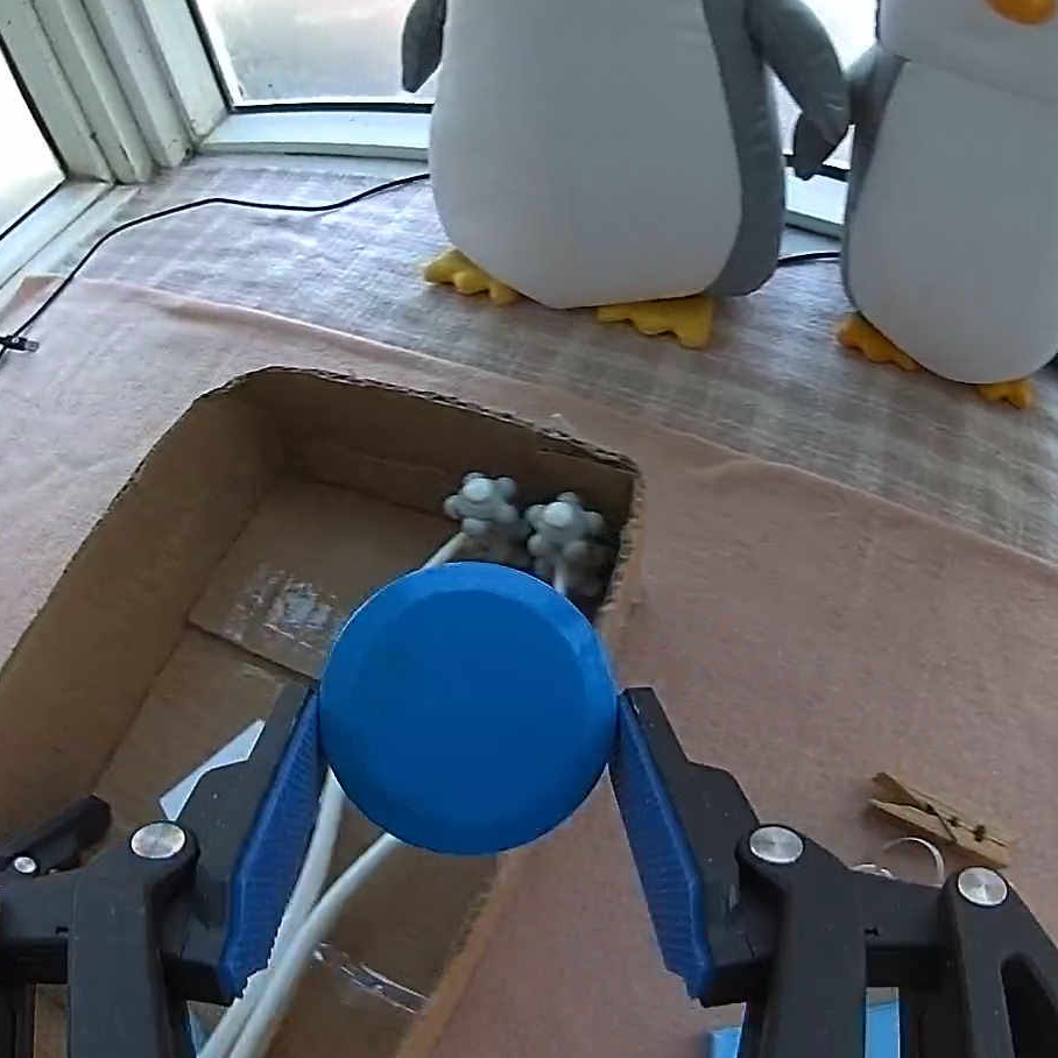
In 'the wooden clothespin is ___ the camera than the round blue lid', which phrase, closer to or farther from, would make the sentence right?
Farther from
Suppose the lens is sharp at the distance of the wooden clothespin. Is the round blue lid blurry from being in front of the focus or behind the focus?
In front of the focus
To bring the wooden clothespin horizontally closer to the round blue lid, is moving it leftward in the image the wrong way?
No
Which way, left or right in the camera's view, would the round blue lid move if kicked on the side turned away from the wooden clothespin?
Right
